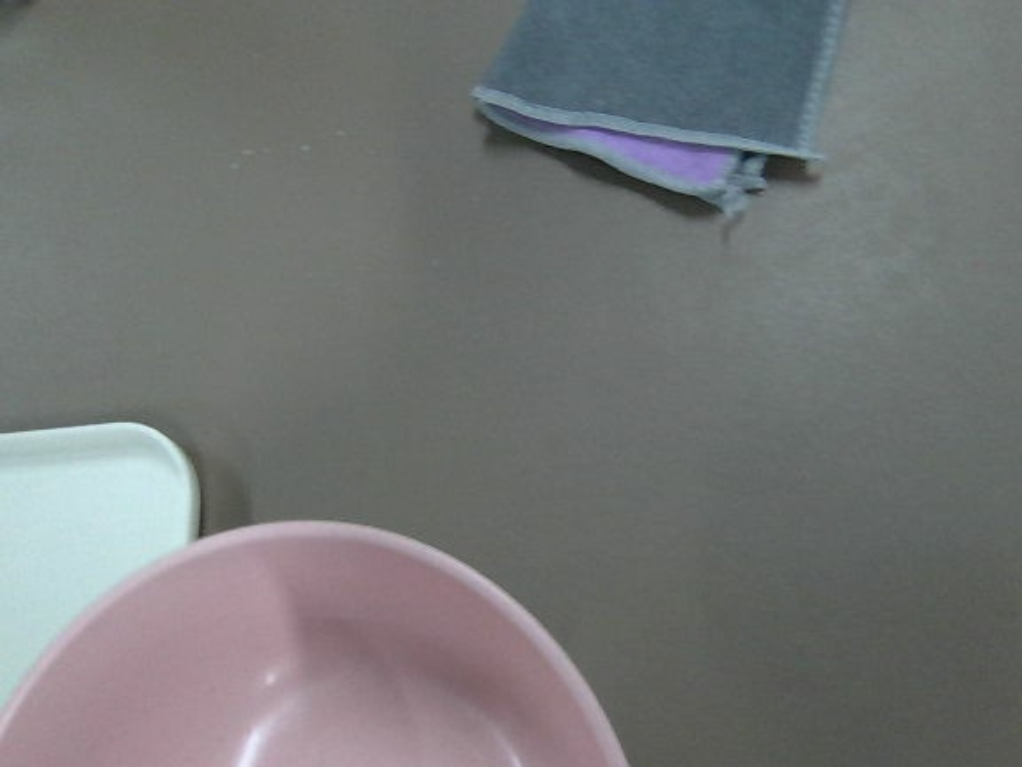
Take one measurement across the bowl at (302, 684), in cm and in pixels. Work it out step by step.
Real size ≈ 12.2 cm
Edges: (20, 687), (586, 687)
Size in pixels = 586 - 20 = 566 px
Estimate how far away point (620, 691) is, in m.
0.273
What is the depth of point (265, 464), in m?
0.319
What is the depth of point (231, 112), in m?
0.366
